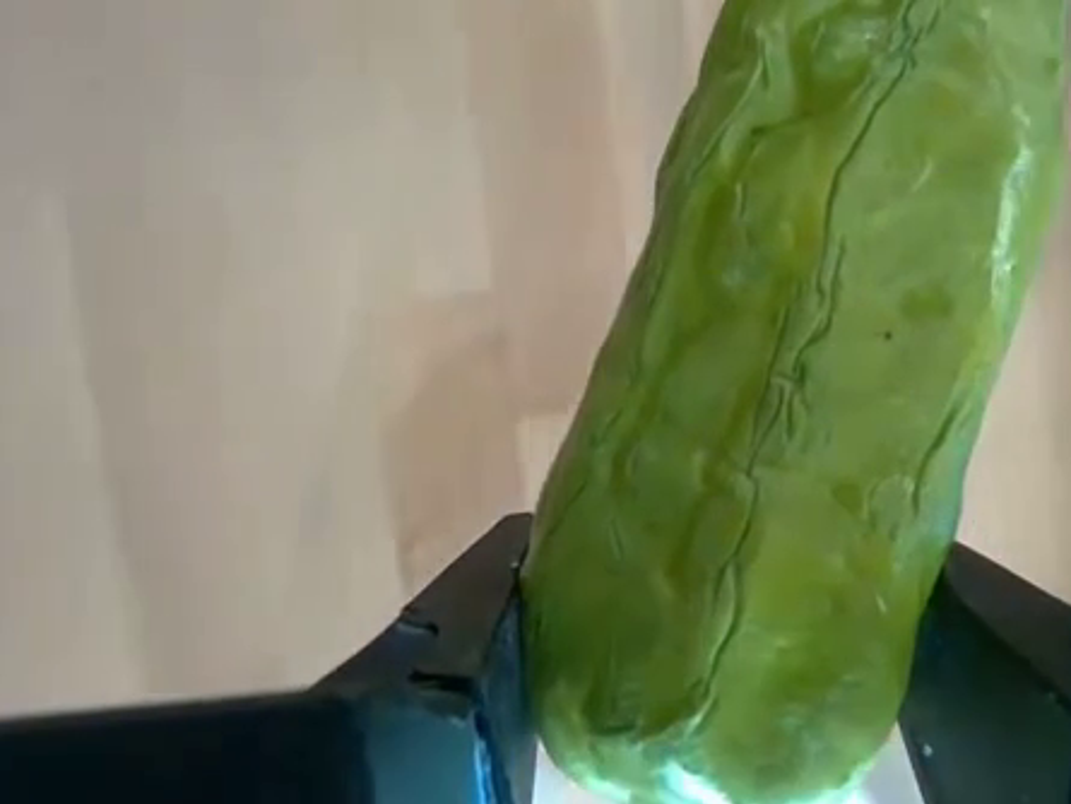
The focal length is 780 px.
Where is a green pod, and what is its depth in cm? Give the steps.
Position in the image: (802, 434)
Edges: (607, 337), (972, 452)
Size in the image = sqrt((972 - 607)^2 + (452 - 337)^2) = 383 px
Physical size ≈ 4.2 cm
Depth = focal length * physical size / size in the image = 780 * 4.2 / 383 = 8.6 cm
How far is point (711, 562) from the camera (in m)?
0.080
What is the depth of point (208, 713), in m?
0.037
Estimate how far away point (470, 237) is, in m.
0.281
